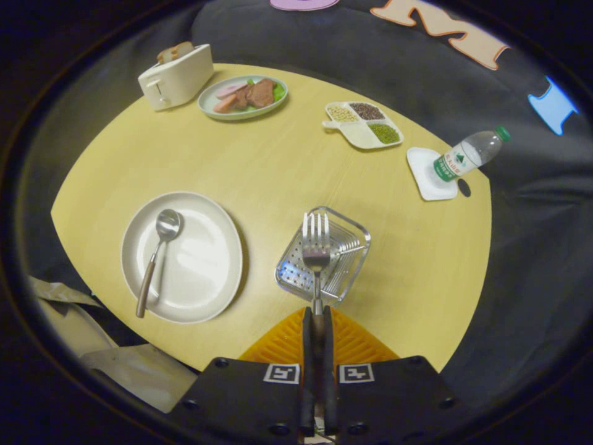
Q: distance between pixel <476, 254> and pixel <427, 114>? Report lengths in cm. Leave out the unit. 44.2
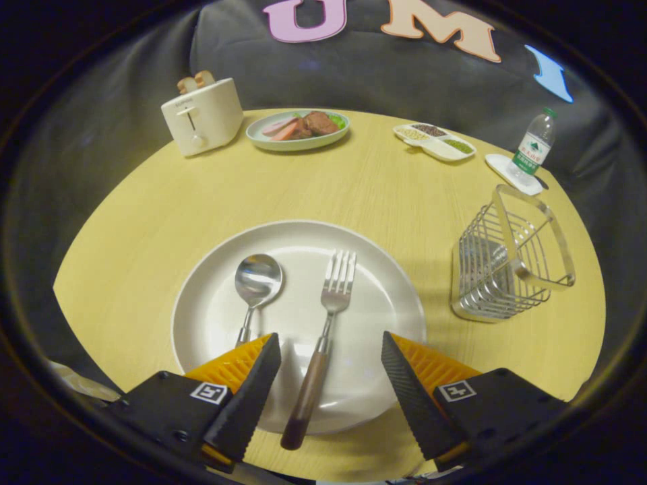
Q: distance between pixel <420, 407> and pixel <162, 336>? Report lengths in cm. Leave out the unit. 25.1
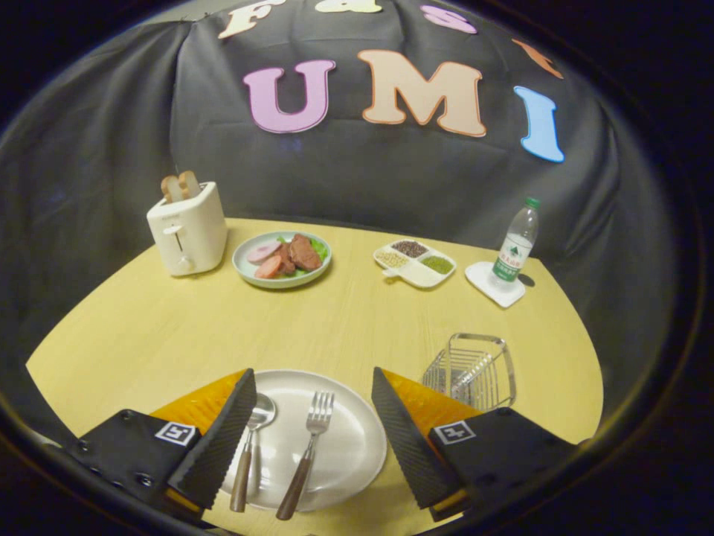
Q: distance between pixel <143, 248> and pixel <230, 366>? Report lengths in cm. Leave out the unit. 78.2
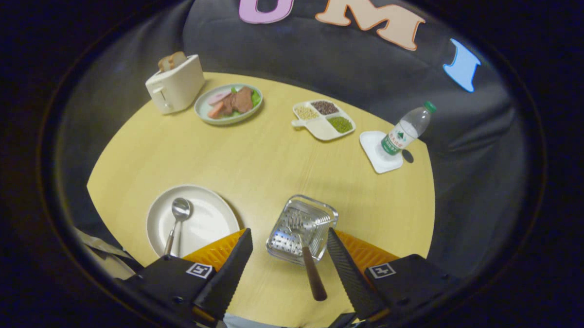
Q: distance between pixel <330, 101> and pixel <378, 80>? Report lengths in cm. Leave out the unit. 19.3
